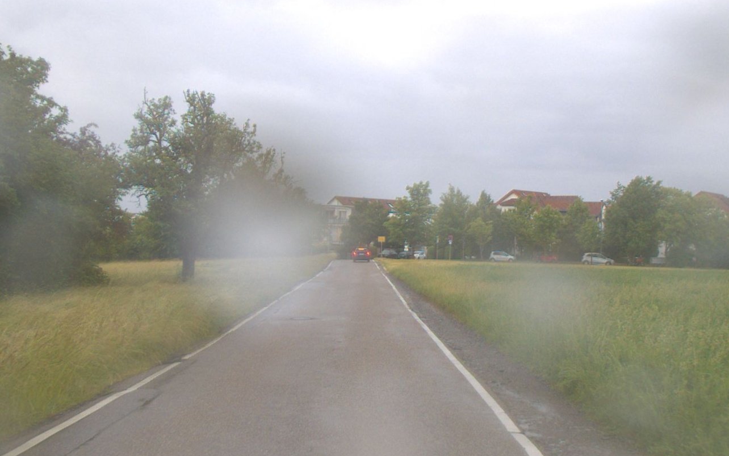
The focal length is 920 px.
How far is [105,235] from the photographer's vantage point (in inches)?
1622

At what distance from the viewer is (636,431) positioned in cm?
831

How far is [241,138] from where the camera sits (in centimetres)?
3856

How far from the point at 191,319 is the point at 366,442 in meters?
10.6

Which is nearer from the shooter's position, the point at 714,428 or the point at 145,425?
the point at 714,428

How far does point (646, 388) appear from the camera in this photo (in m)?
8.75

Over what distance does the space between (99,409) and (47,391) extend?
2.13 ft

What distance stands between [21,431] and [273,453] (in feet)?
9.91

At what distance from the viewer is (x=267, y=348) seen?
15.2 metres

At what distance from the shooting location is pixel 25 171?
28.0 metres

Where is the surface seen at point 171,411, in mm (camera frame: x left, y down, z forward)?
(1934, 1758, 9195)

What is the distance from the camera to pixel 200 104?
4201cm

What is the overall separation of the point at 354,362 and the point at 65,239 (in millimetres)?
24424

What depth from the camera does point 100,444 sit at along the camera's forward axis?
300 inches

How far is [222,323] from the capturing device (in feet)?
70.2

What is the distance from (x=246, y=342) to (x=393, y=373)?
16.5 feet

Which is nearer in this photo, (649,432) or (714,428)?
(714,428)

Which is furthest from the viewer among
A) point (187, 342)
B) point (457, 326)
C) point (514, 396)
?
point (457, 326)

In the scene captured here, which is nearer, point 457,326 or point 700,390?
point 700,390

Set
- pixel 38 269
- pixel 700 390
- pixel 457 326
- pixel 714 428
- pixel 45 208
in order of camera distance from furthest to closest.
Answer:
1. pixel 38 269
2. pixel 45 208
3. pixel 457 326
4. pixel 700 390
5. pixel 714 428

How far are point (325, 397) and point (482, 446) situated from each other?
2.79 metres

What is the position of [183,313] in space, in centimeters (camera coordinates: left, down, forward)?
(340, 153, 1727)

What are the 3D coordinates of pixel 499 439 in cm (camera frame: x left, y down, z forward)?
(-118, 177, 797)
